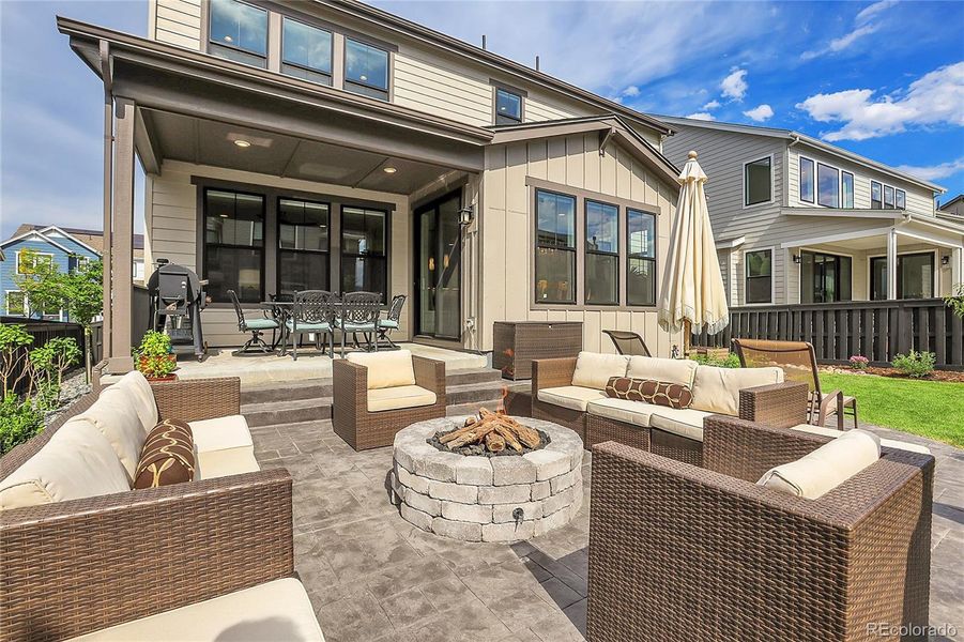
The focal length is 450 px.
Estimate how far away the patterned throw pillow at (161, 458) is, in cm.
183.9
